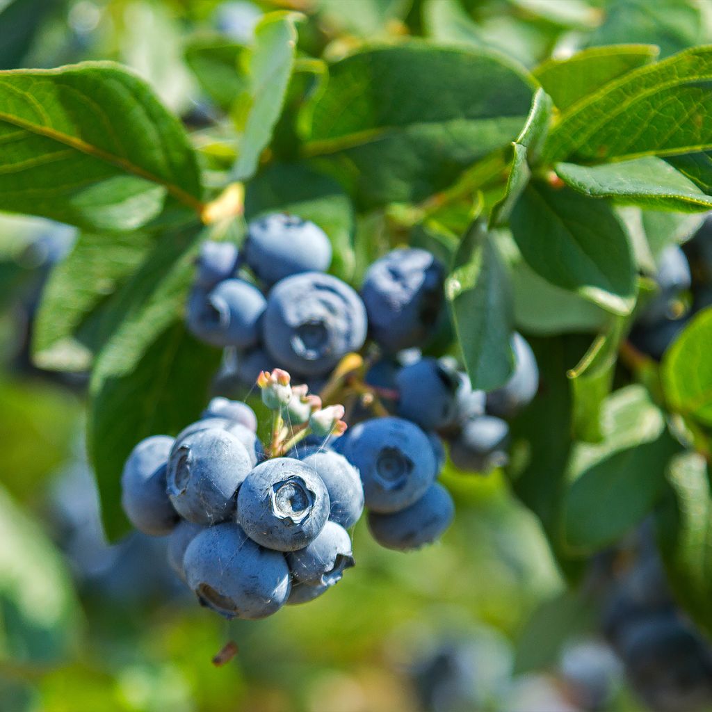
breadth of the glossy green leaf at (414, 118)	1 inch
